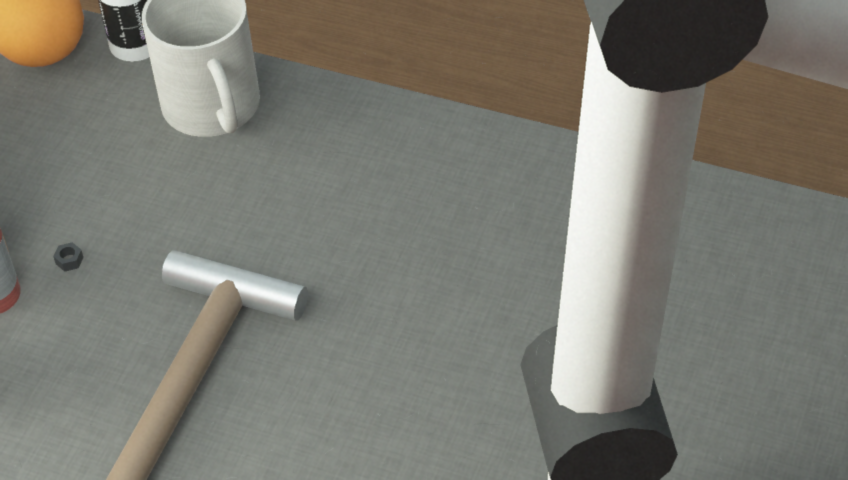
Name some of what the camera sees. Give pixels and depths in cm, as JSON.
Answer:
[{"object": "nut", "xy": [65, 252], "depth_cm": 147.6}, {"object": "mug", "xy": [203, 73], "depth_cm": 149.8}]

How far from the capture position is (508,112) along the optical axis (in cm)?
244.1

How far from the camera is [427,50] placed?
2.519 metres

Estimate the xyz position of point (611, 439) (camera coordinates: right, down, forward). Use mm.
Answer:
(109, 116, 1098)

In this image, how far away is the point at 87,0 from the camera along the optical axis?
2.610m

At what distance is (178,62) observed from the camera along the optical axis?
148.9cm

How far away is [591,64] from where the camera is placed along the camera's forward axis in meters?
0.912

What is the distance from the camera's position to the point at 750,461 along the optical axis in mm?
1332

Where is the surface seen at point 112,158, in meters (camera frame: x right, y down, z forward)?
(-0.255, -0.067, 1.543)

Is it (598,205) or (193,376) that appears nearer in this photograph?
(598,205)

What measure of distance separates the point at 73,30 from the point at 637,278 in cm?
73.3

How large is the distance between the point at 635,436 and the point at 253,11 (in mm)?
1583

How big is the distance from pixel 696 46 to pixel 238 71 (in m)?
0.715

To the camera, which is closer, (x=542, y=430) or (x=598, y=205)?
(x=598, y=205)

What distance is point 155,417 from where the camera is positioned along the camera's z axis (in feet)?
4.419

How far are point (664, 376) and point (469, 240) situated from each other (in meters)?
0.195

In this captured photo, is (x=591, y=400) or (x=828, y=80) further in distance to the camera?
(x=591, y=400)

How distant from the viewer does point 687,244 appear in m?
1.459
